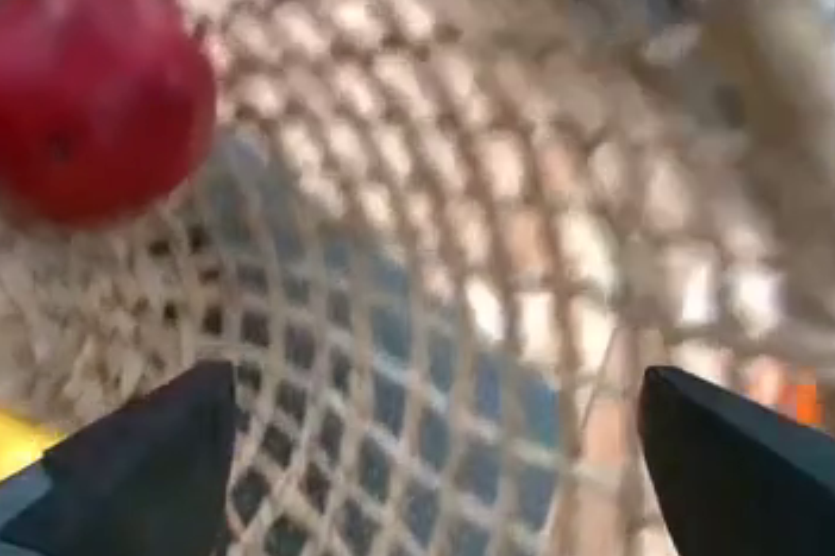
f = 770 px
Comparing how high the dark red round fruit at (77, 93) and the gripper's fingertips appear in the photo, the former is higher.
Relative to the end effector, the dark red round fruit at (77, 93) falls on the left.
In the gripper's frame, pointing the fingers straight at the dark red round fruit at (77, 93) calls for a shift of 0.09 m left and 0.03 m up.
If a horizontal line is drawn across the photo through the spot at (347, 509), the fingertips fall above it.
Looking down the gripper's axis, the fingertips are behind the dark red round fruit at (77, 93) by 0.11 m.
